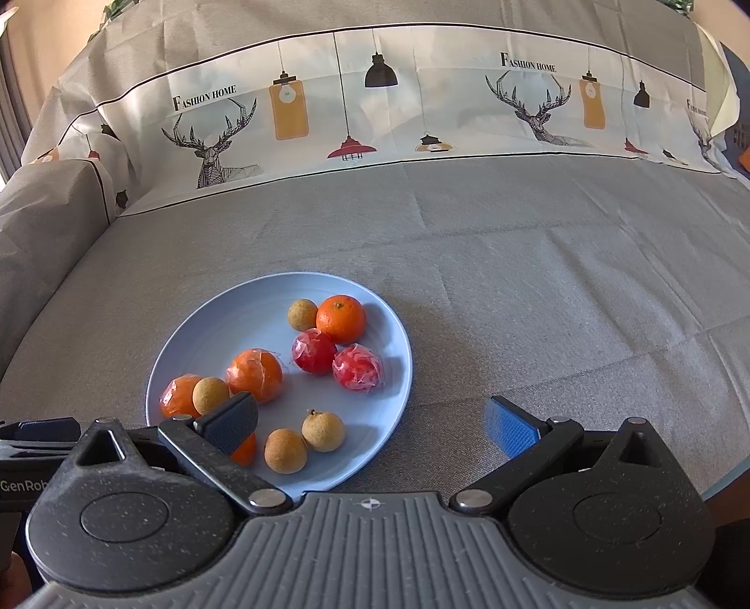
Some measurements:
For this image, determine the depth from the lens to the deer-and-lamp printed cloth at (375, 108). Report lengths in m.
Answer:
0.544
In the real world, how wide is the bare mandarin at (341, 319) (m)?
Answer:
0.039
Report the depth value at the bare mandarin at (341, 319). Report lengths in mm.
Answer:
255
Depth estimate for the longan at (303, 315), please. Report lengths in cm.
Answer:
27.1
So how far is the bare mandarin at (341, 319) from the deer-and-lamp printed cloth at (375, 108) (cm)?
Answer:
46.6
